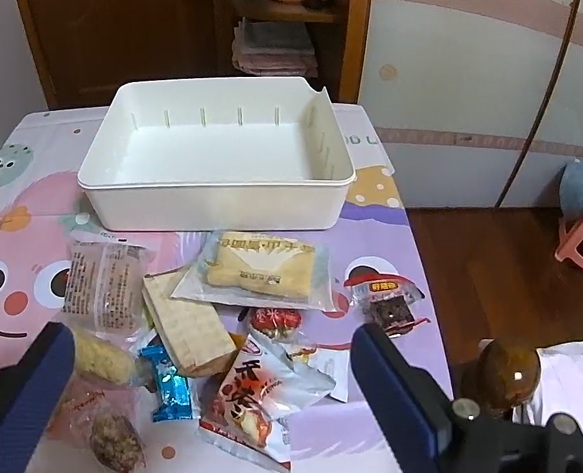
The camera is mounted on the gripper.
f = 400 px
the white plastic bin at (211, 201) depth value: 0.417 m.
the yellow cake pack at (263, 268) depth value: 0.378 m.
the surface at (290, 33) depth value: 1.292 m.
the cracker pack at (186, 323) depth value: 0.339 m.
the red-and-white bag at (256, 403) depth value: 0.278 m.
